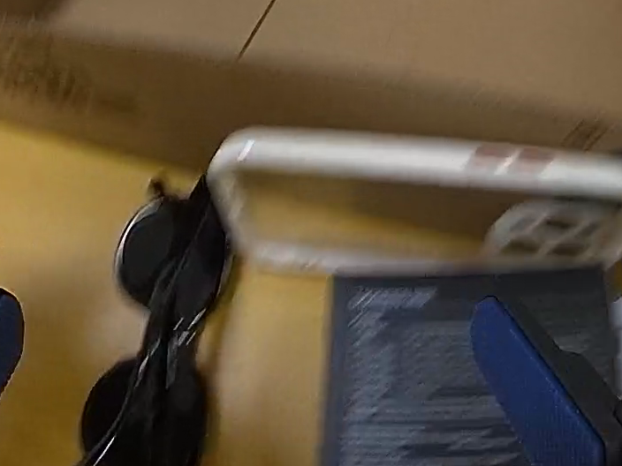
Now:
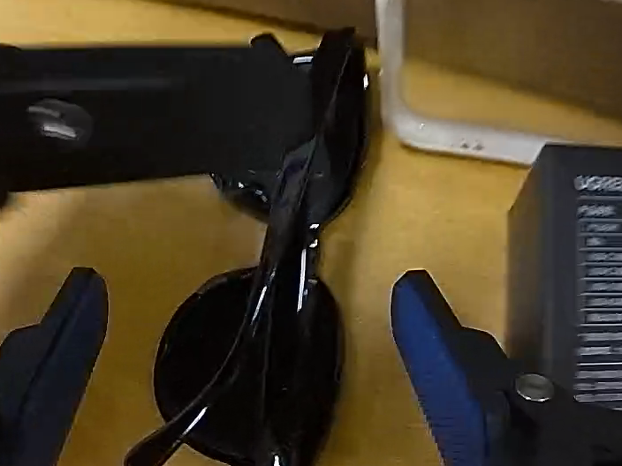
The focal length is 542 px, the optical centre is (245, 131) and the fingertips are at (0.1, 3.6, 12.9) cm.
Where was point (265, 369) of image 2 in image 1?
[150, 421]
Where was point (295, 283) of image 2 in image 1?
[165, 359]
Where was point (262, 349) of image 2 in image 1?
[145, 405]
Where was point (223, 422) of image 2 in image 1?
[125, 460]
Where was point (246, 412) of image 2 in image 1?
[140, 453]
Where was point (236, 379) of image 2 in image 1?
[130, 430]
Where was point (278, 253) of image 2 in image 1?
[156, 339]
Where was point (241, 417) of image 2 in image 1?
[137, 457]
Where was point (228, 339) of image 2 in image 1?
[123, 397]
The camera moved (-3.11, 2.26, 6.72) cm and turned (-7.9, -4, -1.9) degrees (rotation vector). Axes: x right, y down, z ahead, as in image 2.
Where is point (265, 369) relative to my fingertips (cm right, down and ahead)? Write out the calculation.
Match in image 1: (150, 421)
Lens distortion: too large to triangulate
Depth by eye ≈ 13.0 cm
Right of the camera ≈ 0.5 cm
Down from the camera ≈ 6.1 cm
Offset = (right, down, depth) - fingertips = (0.5, 6.1, 13.0) - (0.1, 3.6, 12.9) = (0.4, 2.5, 0.1) cm
If I closed now, would that point be between the fingertips? no
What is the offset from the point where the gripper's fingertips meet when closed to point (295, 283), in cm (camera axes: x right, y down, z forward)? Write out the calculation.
Match in image 1: (165, 359)
Lens distortion: too large to triangulate
Depth by eye ≈ 14.0 cm
Right of the camera ≈ 1.3 cm
Down from the camera ≈ 4.1 cm
Offset = (right, down, depth) - fingertips = (1.3, 4.1, 14.0) - (0.1, 3.6, 12.9) = (1.2, 0.5, 1.1) cm
If I closed now, would that point be between the fingertips? maybe
